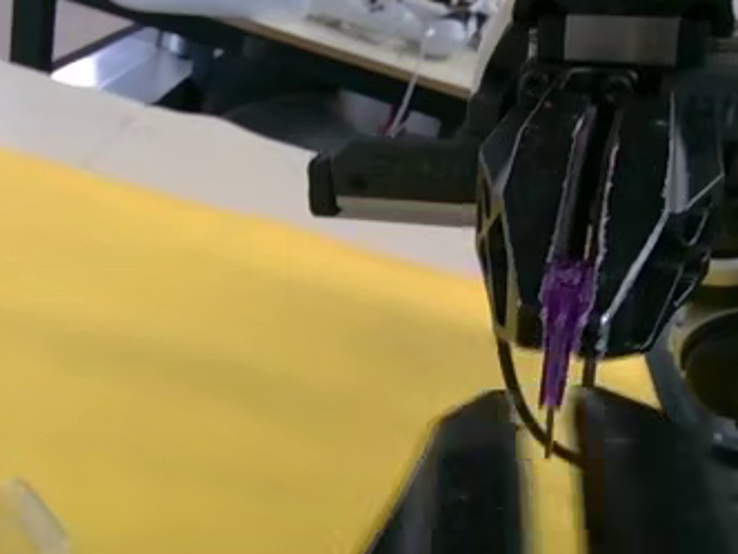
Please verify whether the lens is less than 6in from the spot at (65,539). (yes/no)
No.
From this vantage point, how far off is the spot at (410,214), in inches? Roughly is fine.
It's 7in away.
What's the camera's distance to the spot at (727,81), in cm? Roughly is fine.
That's 15cm.
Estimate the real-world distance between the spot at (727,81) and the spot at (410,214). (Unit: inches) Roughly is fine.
3in or so.
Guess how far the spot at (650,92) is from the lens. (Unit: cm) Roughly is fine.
Somewhere near 15cm.
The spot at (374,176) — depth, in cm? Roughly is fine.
I'd say 18cm.
